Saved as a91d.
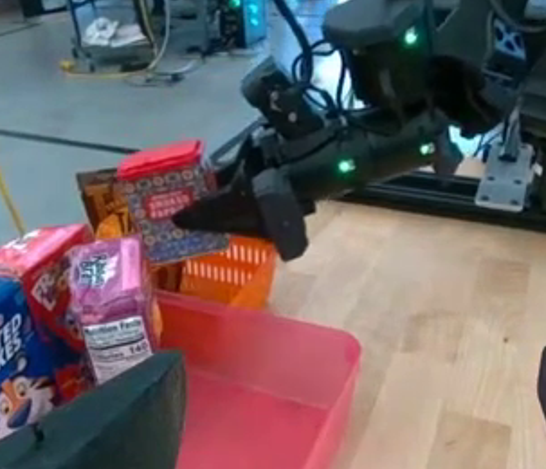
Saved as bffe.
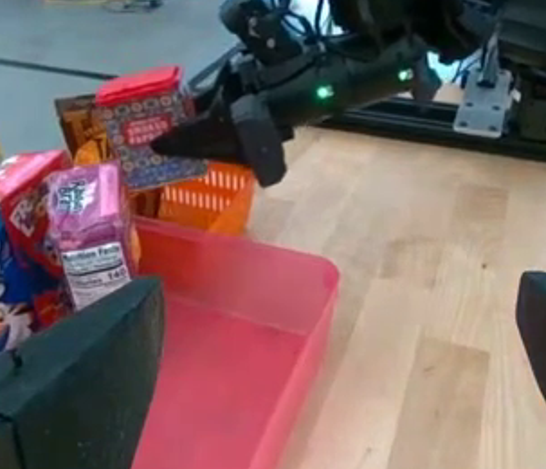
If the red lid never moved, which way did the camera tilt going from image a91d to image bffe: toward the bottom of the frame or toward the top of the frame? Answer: toward the bottom of the frame
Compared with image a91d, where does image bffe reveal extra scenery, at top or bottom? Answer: bottom
